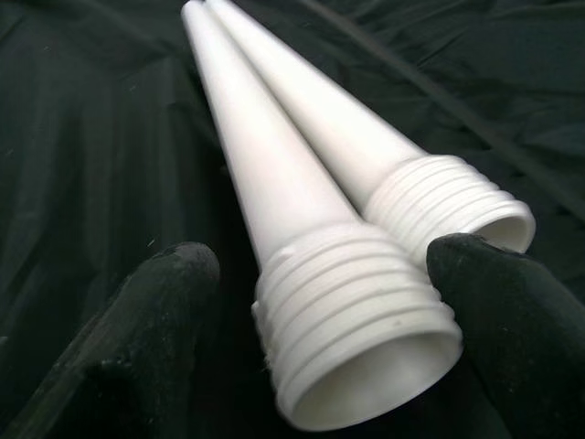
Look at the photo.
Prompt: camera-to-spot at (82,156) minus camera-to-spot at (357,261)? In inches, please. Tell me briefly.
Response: 5 in more distance.

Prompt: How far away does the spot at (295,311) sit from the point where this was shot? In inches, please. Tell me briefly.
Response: Looks like 3 in.

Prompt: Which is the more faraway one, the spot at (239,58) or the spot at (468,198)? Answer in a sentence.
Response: The spot at (239,58) is further.

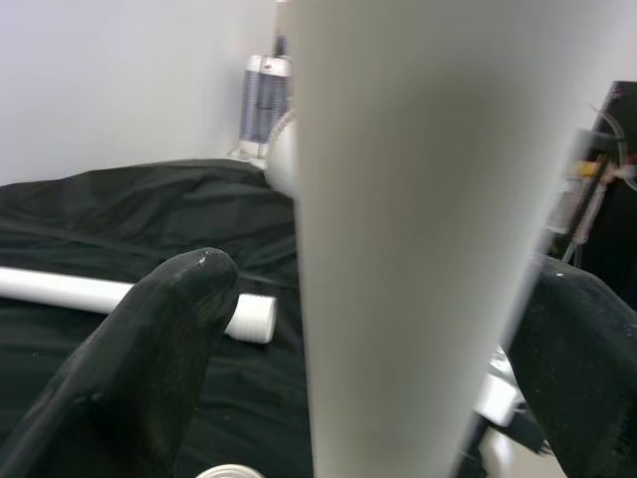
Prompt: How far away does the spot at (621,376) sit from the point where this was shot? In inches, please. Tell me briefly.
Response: Looks like 2 in.

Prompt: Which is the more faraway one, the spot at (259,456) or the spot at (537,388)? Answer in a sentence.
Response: The spot at (259,456) is further.

